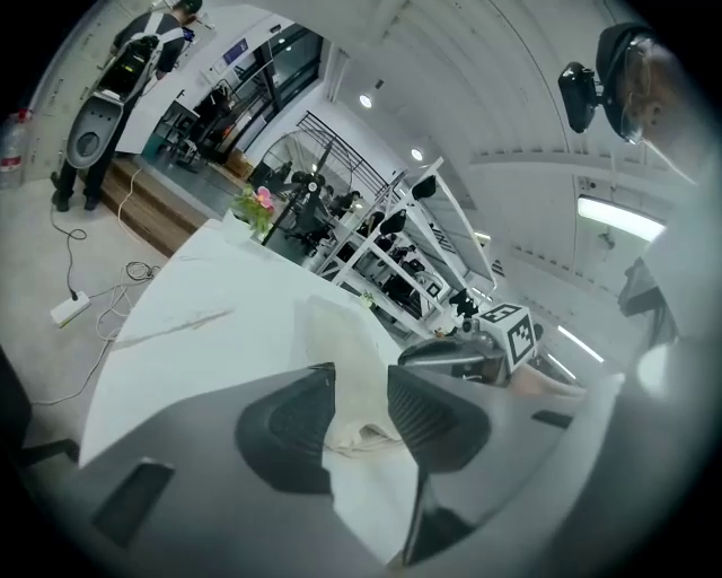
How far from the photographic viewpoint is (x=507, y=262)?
276.9cm

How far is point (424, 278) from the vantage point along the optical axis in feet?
6.525

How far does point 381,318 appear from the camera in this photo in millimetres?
2802

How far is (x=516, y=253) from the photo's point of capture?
2.493 meters

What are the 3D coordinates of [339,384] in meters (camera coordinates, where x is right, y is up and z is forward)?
(-0.037, -0.172, 0.268)

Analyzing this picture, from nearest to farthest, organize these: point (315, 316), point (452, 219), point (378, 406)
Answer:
point (378, 406) → point (315, 316) → point (452, 219)

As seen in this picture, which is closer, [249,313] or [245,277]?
[249,313]

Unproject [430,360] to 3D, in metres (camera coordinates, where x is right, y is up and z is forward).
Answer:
(0.086, -0.093, 0.190)

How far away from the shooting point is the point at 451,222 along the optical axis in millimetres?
1768

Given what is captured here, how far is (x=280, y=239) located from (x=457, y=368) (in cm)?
262.6

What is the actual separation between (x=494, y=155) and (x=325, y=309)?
254.7 cm

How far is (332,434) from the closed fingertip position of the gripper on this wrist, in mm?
164

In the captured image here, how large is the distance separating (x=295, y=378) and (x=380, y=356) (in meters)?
0.425

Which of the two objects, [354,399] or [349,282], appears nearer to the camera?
[354,399]

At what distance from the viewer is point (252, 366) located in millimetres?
183

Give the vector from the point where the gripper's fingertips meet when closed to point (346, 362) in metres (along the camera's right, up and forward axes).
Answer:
(-0.036, -0.111, 0.229)

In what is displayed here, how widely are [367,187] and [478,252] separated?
592.9 cm

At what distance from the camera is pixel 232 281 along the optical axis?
0.277 metres

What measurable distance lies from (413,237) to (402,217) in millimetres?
780

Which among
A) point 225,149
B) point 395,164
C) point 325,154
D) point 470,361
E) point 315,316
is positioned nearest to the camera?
point 470,361

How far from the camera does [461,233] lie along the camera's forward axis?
176.1 cm

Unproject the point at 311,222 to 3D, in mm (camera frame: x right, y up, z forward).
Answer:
(-407, 522, 1356)

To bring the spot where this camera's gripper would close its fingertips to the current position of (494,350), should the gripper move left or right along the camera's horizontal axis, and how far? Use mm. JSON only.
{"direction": "right", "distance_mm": 161}

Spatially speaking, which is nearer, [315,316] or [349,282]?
[315,316]

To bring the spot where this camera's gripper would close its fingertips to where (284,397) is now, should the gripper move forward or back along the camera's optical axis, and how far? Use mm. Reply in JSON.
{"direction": "back", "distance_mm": 42}

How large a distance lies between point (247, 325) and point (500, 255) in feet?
12.342

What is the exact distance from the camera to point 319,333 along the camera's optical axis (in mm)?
361
